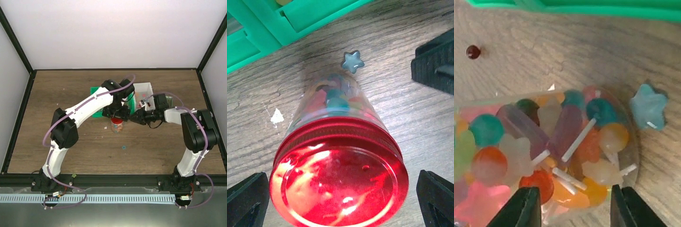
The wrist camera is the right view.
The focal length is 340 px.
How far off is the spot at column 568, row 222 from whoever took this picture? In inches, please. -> Close to 9.6 inches.
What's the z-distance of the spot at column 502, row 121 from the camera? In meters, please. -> Maybe 0.142 meters.
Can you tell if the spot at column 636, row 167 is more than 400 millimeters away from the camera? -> nope
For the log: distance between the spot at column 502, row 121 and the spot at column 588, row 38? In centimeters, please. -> That's roughly 7.5 centimeters.
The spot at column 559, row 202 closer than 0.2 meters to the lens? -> yep
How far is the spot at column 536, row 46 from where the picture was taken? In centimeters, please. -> 24.9 centimeters or so.
